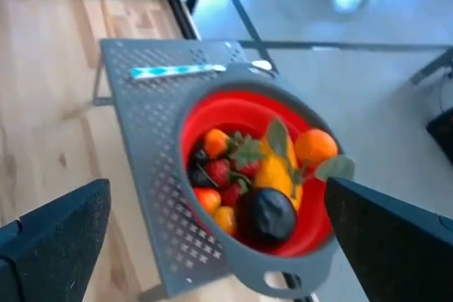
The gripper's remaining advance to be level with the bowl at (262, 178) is 205 millimeters.
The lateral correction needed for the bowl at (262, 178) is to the right.
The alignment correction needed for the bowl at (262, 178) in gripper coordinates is 57 millimeters to the right and 99 millimeters down.
